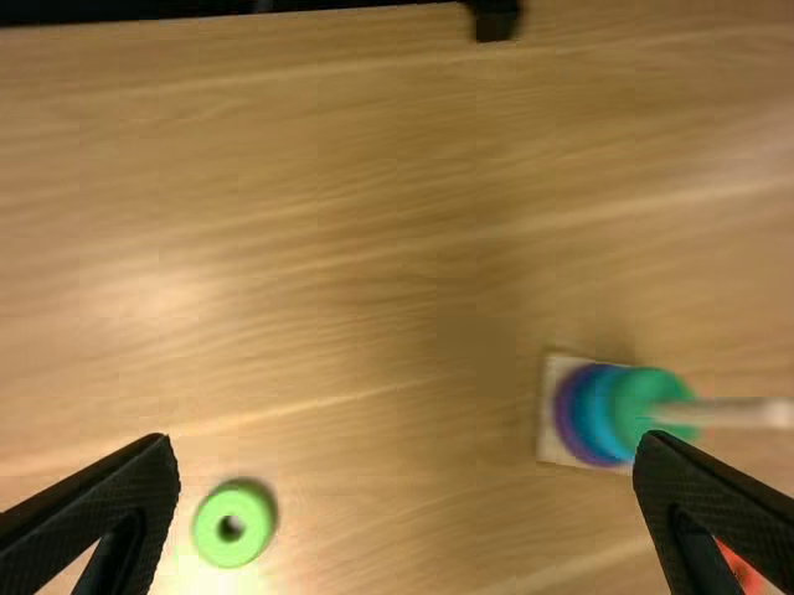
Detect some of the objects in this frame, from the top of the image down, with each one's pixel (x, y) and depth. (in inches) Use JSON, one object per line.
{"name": "green ring", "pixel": [635, 394], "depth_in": 12.1}
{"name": "ring stacking toy", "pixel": [602, 412], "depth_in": 12.7}
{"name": "green ring", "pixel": [256, 510], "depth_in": 12.8}

